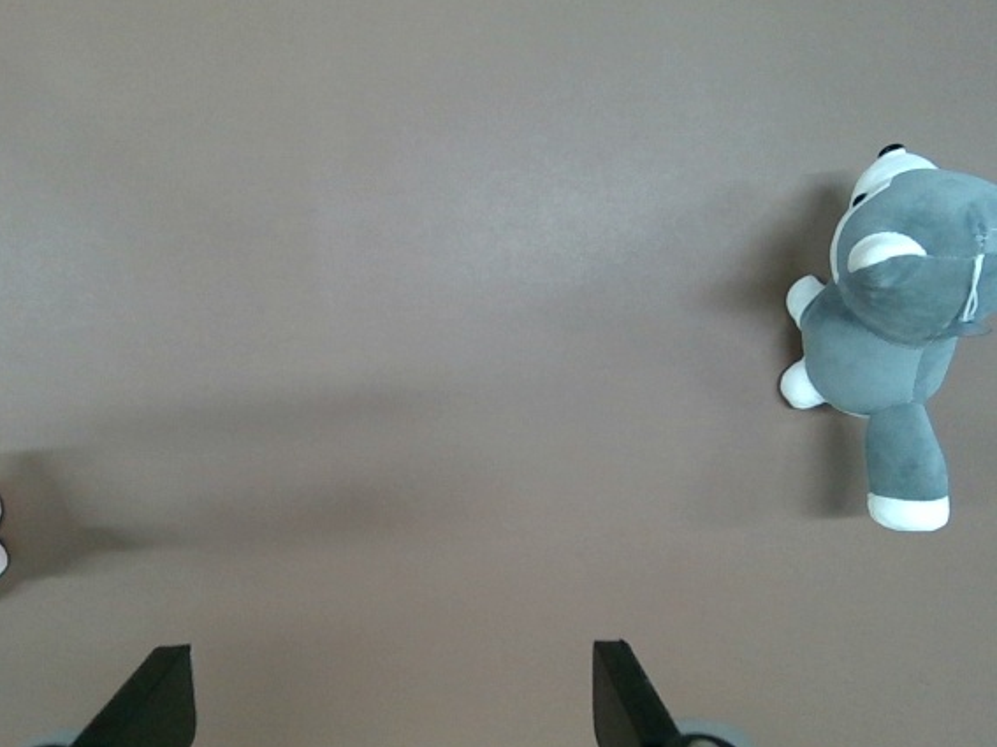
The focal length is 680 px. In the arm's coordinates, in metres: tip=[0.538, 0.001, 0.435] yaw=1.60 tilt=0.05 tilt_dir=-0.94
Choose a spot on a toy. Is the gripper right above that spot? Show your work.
Toy: at (913, 255)
Going straight down, the gripper lands at: (442, 402)
Gap right in the image: about 0.302 m
Gap up in the image: about 0.113 m
Image right, in the arm's axes = (cos(yaw), sin(yaw)) = (cos(1.60), sin(1.60)) = (-0.029, 1.000)
Image up, in the arm's axes = (-sin(yaw), cos(yaw)) = (-1.000, -0.029)
Move = gap right * image right + gap up * image up = 0.302 * (-0.029, 1.000) + 0.113 * (-1.000, -0.029) = (-0.122, 0.299) m
New position = tip + move = (0.538, 0.001) + (-0.122, 0.299) = (0.416, 0.300) m
Distance to move = sqrt((-0.122)^2 + 0.299^2) = 0.323 m
Lined up (within 0.02 m)? 0.323 >= 0.02, so no
